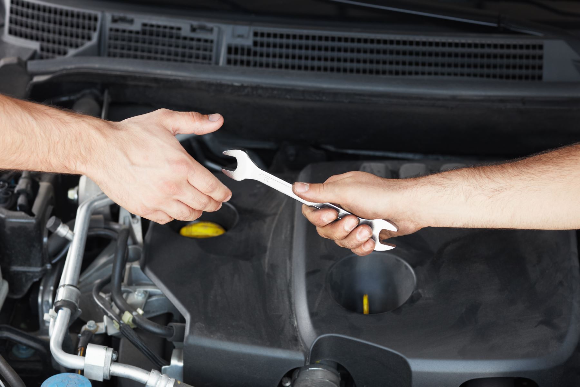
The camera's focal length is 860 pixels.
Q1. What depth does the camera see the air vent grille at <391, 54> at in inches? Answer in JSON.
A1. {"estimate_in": 50.5}

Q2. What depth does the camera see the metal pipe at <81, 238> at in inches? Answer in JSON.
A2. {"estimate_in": 43.6}

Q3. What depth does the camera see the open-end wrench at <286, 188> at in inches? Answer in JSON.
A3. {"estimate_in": 42.1}

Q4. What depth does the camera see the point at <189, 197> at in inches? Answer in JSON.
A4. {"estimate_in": 41.1}

